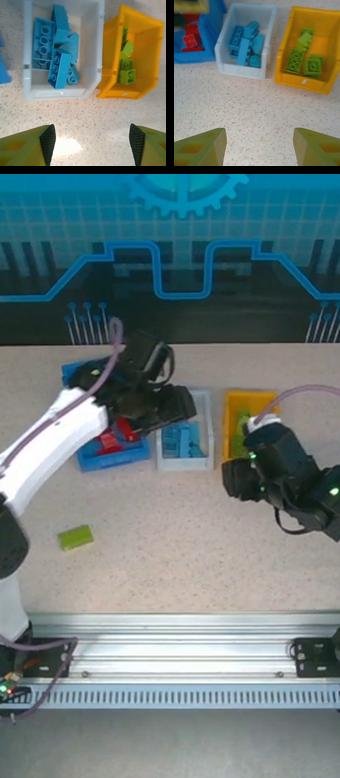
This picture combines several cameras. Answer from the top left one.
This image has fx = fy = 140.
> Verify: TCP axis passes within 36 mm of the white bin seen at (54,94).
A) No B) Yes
A) No
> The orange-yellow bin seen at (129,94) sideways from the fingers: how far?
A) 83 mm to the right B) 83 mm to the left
A) 83 mm to the right
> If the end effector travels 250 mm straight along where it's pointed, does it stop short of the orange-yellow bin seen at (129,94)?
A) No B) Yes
A) No
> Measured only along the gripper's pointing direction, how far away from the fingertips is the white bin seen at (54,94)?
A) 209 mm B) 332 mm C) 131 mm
C) 131 mm
